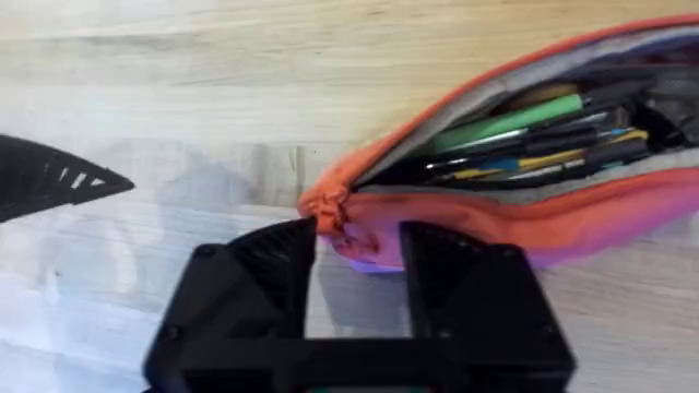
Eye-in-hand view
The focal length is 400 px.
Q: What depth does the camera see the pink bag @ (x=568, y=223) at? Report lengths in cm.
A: 21.1cm
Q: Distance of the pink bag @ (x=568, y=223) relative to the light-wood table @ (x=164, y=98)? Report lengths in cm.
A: 31.3cm
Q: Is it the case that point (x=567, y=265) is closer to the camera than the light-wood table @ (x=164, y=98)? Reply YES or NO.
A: YES
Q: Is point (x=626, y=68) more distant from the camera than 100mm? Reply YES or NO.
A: YES
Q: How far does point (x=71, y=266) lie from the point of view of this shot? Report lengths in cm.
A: 33.7cm
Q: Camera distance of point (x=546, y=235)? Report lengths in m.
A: 0.209m
